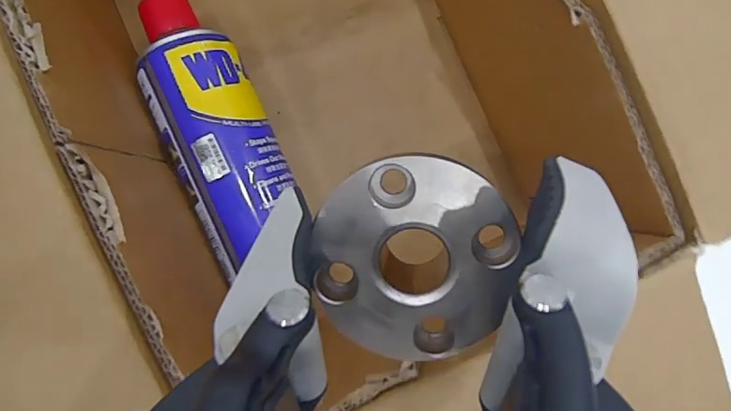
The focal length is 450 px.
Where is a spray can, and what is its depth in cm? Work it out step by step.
Position in the image: (217, 128)
Endpoints: (165, 149), (262, 106)
Size in pixels = √((262 - 165)² + (149 - 106)²) = 106 px
Physical size ≈ 6.3 cm
Distance from the camera = focal length × physical size / size in pixels = 450 × 6.3 / 106 = 26.7 cm
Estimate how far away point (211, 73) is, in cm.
26.5
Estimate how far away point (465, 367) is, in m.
0.192
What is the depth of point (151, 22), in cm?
27.4
